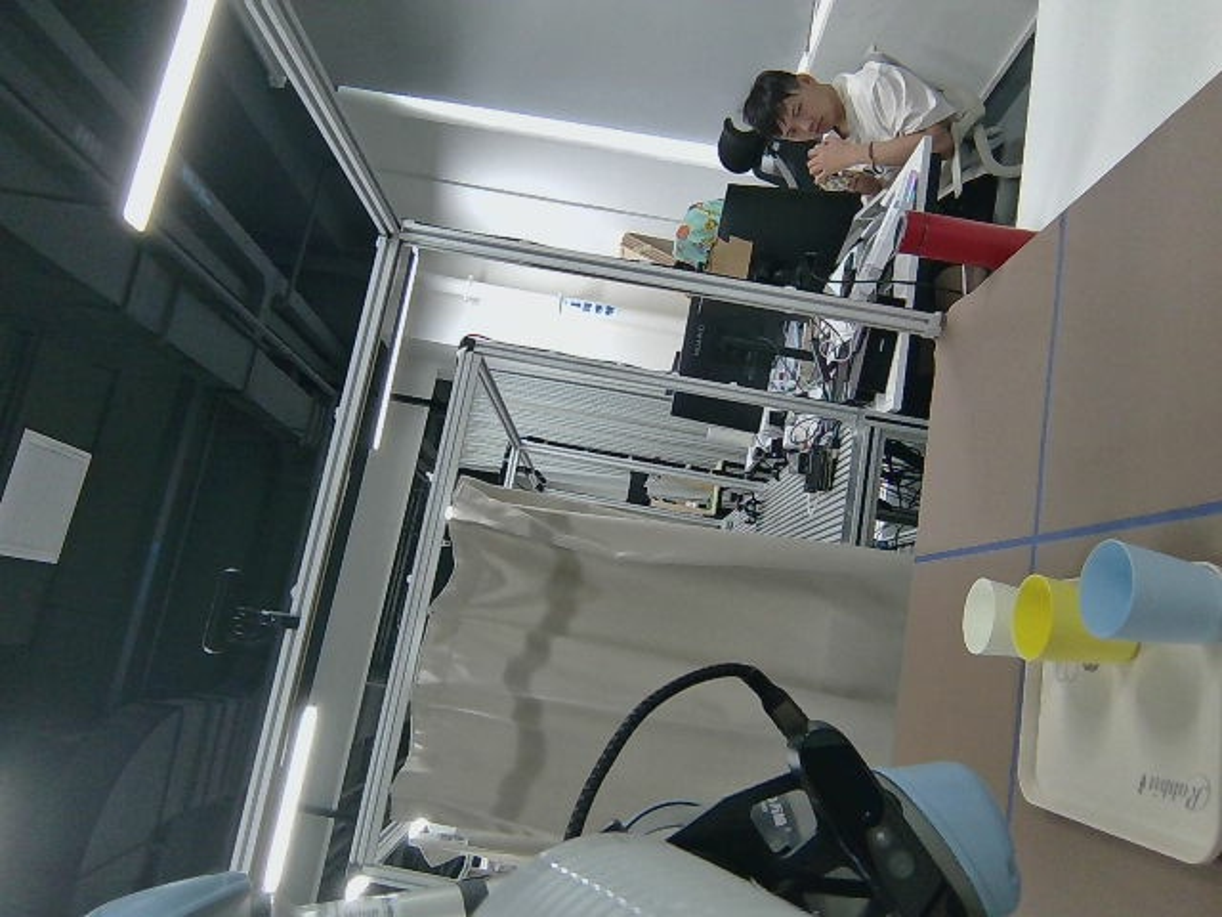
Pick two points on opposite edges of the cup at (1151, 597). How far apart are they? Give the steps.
Physical size ≈ 6.5 cm
Opposite edges: (1148, 641), (1155, 553)
Apparent size = √((1155 − 1148)² + (641 − 553)²) = 88 px
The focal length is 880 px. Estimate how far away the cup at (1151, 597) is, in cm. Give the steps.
Distance = focal length × physical size ÷ apparent size = 880 × 6.5 ÷ 88 = 65.0 cm
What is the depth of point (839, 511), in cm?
207.4
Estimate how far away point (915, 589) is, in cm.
135.5
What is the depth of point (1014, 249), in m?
1.290
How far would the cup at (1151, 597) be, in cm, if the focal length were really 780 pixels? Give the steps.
Distance = focal length × physical size ÷ apparent size = 780 × 6.5 ÷ 88 = 57.6 cm
